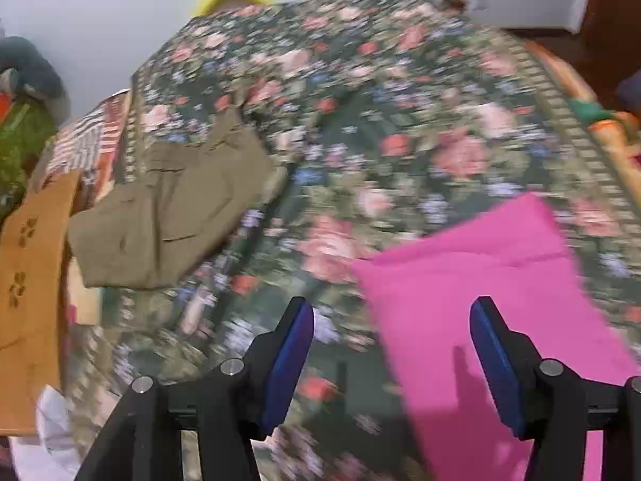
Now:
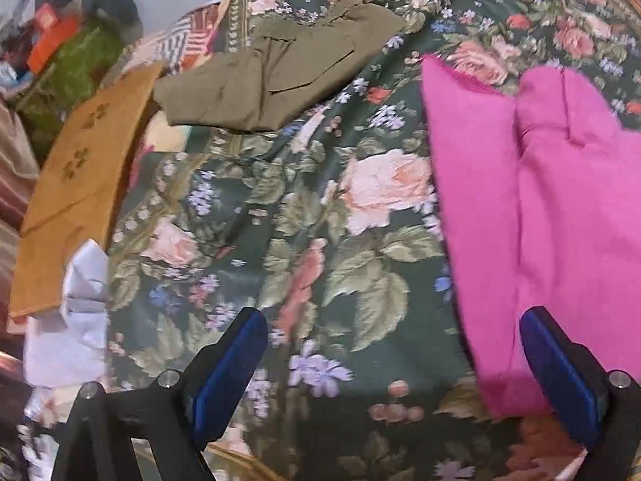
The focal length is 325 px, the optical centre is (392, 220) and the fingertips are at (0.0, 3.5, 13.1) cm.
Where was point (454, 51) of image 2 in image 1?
[309, 228]
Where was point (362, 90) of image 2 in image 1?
[231, 272]
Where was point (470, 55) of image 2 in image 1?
[324, 242]
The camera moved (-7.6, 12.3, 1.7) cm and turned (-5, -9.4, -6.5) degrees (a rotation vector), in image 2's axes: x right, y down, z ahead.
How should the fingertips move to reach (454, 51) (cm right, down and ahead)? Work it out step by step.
Match in image 1: (309, 228)
Lens distortion: too large to triangulate
Depth by eye ≈ 24.7 cm
Right of the camera ≈ 5.3 cm
Down from the camera ≈ -14.5 cm
From the fingertips = (right, down, depth) − fingertips = (5.3, -14.5, 24.7) − (0.0, 3.5, 13.1) = (5.3, -18.0, 11.6) cm
Would closing now pinch that exact spot? no
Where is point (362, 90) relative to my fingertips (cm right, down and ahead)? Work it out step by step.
Match in image 1: (231, 272)
Lens distortion: too large to triangulate
Depth by eye ≈ 24.6 cm
Right of the camera ≈ -2.5 cm
Down from the camera ≈ -10.5 cm
From the fingertips = (right, down, depth) − fingertips = (-2.5, -10.5, 24.6) − (0.0, 3.5, 13.1) = (-2.5, -14.0, 11.5) cm
Would closing now pinch that exact spot? no
